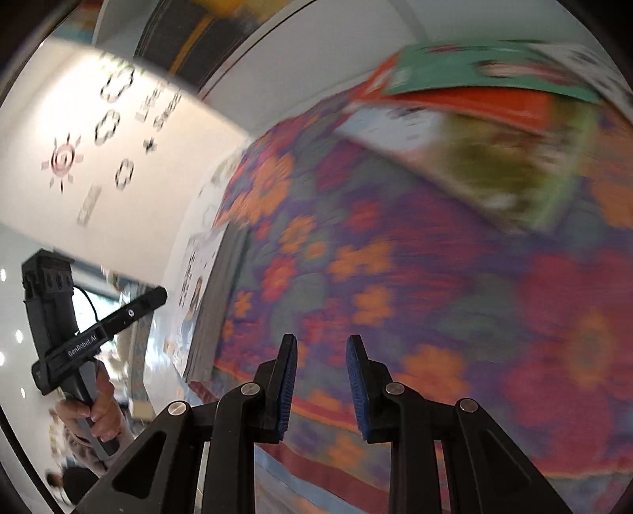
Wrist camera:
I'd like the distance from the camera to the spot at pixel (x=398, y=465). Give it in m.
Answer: about 0.046m
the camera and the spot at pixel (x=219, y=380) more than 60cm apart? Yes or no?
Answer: no
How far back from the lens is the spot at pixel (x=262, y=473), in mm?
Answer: about 186mm
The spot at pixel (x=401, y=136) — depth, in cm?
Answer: about 18.7cm
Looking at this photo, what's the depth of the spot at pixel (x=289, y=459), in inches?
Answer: about 6.9in
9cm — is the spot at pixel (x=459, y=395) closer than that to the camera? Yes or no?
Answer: no
